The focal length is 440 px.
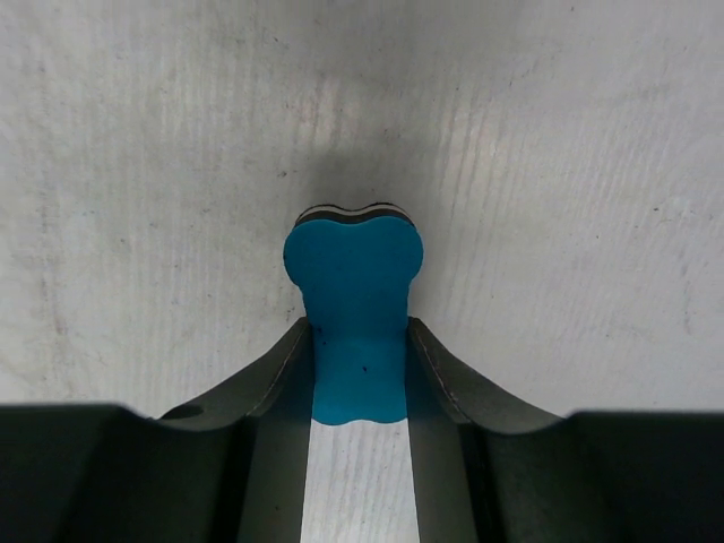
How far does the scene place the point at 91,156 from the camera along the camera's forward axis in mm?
155

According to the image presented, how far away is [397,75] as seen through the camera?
0.144m

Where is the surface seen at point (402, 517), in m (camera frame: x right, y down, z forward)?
(0.018, 0.114, 0.208)

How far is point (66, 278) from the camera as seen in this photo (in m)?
0.171

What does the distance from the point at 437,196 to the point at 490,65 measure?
0.148 feet

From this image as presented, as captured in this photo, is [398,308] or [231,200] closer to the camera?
[398,308]

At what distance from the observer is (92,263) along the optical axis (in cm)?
16.8

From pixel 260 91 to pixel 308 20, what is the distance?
0.087ft

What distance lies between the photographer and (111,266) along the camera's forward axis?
168 mm

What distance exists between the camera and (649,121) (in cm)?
14.7

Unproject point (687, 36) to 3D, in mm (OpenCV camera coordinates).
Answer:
(102, -76, 138)

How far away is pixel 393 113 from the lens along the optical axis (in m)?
0.148

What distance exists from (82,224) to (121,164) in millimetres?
29

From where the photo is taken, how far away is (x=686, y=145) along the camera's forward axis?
149mm

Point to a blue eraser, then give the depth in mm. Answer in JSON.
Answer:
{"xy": [353, 283], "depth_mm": 132}

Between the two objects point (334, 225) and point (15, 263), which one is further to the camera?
point (15, 263)

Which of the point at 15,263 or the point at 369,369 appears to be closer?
the point at 369,369

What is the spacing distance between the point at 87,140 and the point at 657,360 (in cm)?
23.2
